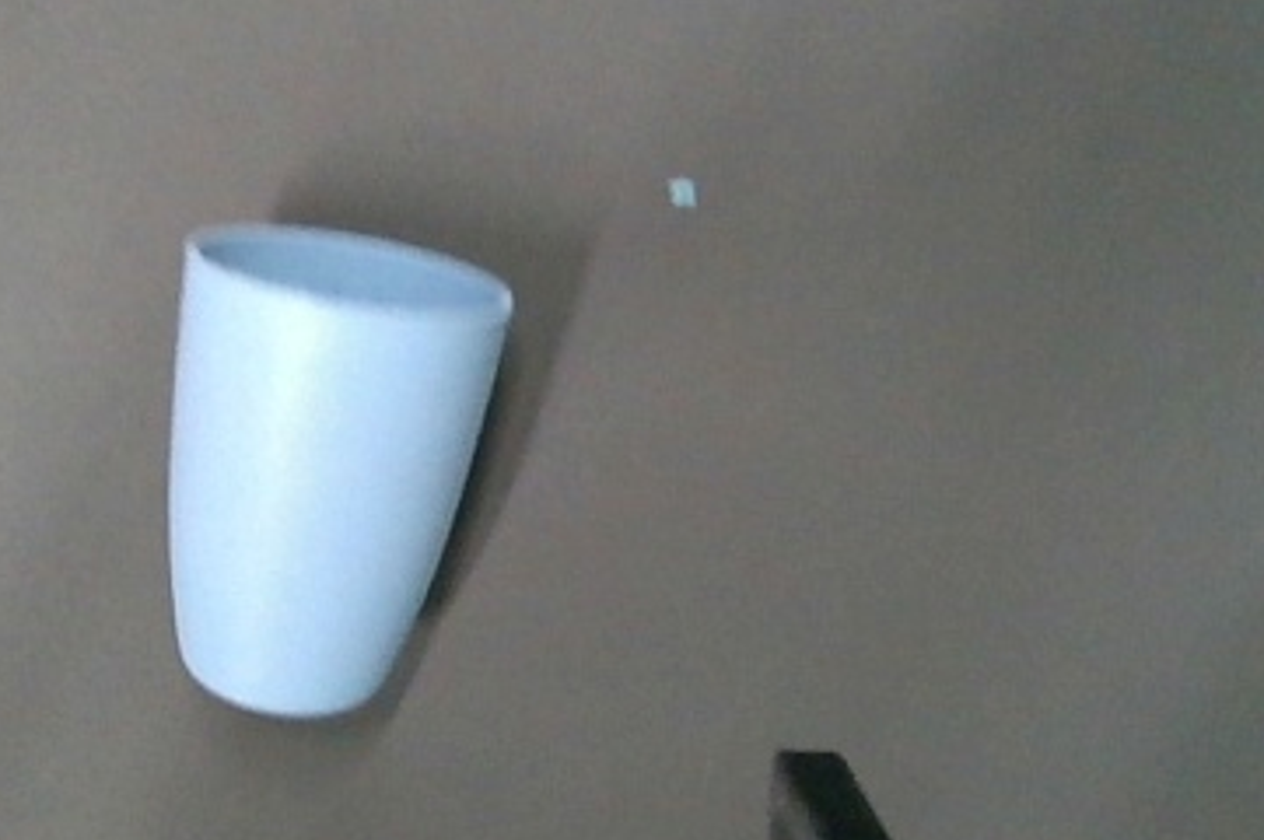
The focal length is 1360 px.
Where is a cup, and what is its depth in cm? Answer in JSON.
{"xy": [323, 481], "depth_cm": 29.7}
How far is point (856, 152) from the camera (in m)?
0.361
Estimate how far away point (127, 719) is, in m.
0.375
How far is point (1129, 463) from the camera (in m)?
0.376
